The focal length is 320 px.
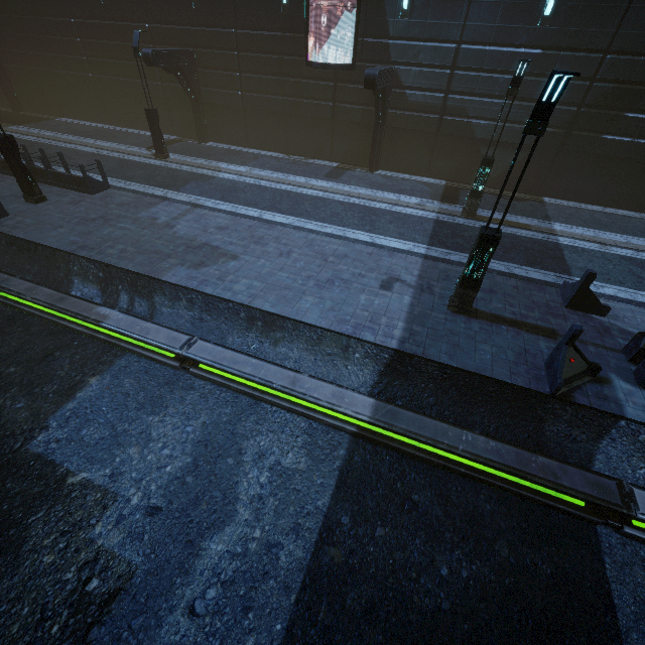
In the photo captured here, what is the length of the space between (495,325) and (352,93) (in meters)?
15.5

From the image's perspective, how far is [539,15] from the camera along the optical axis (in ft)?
45.0

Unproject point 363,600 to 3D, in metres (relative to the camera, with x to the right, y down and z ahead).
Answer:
(0.68, 4.62, 5.36)

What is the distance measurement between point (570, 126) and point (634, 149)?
2.95 metres

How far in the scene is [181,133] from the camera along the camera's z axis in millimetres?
23016

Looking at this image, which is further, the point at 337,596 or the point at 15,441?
the point at 15,441

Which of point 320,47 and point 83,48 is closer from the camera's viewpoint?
point 320,47

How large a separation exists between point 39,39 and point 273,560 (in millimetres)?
34552

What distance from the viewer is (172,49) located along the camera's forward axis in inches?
703

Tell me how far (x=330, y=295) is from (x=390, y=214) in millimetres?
6998

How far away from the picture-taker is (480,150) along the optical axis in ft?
56.8

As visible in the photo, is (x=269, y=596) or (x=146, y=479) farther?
(x=146, y=479)

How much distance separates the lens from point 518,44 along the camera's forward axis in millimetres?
14594

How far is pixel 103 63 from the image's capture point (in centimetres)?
2175

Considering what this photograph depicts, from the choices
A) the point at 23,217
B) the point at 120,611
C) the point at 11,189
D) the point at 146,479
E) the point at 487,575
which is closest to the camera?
the point at 120,611

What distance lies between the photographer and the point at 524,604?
5.43 metres

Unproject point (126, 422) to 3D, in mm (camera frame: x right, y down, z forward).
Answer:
(-4580, 2343, 7535)

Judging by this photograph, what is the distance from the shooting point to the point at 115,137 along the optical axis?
22109mm

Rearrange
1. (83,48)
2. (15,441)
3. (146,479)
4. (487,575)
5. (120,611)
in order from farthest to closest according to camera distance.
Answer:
(83,48) → (15,441) → (146,479) → (487,575) → (120,611)

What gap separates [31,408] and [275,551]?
670cm

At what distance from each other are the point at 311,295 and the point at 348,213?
6470mm

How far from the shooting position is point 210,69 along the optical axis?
19.7 meters

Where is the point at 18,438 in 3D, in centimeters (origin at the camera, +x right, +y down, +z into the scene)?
(-671, 257, 712)
